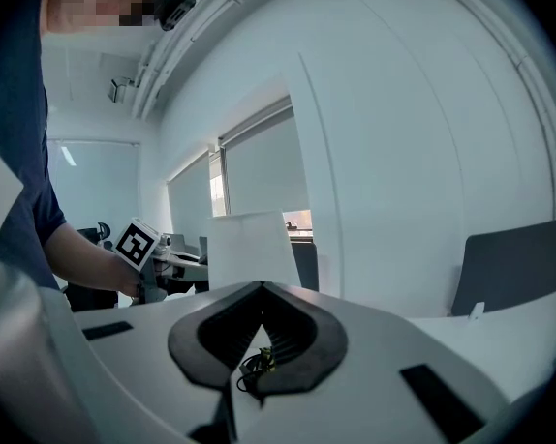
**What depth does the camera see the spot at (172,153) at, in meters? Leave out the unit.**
1.274

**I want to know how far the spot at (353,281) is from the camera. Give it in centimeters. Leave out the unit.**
49.5

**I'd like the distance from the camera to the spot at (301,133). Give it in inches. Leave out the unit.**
19.9

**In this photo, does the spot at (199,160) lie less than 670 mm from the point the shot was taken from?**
No

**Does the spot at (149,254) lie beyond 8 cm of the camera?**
Yes

